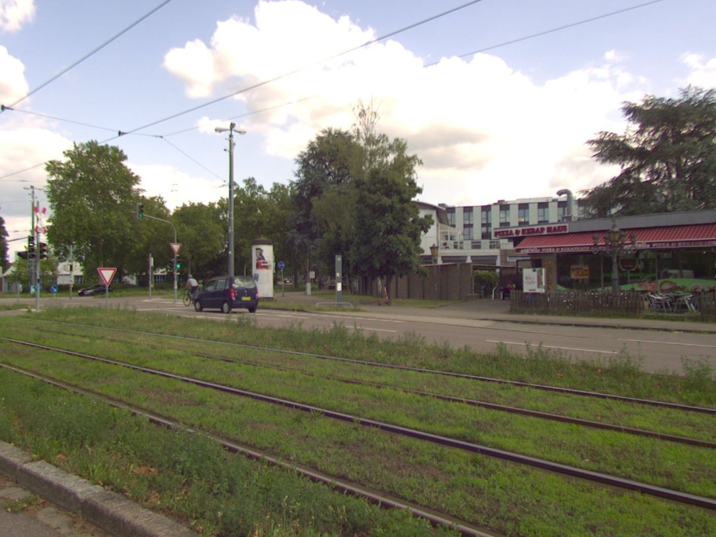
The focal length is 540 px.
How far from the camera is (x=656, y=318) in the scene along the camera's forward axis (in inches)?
819

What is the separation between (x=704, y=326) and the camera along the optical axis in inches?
741

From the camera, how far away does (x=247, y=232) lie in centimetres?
5953

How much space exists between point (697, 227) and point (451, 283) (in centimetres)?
1439

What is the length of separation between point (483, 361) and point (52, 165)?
67124 millimetres

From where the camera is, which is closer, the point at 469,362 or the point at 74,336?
the point at 469,362

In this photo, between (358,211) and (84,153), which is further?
(84,153)

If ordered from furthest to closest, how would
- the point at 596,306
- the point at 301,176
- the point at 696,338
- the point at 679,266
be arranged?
the point at 301,176, the point at 679,266, the point at 596,306, the point at 696,338

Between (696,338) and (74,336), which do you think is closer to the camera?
(74,336)

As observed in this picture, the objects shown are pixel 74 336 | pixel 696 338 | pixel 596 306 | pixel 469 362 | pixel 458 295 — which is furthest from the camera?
pixel 458 295

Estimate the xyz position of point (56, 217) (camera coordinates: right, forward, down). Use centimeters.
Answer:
(-3624, 6329, -593)

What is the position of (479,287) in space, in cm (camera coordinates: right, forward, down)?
(725, 3335, 108)

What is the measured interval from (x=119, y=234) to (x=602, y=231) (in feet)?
176

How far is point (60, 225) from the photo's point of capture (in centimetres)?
5976

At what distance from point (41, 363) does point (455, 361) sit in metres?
7.37

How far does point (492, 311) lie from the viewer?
2714cm

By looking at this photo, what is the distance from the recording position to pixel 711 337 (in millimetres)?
15821

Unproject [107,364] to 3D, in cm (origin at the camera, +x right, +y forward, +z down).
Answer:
(-443, 936, 165)

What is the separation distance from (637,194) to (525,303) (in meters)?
31.0

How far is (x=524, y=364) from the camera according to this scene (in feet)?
29.4

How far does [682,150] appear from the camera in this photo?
47186mm

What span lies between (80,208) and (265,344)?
56.4 m

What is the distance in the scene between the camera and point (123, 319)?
61.5 ft
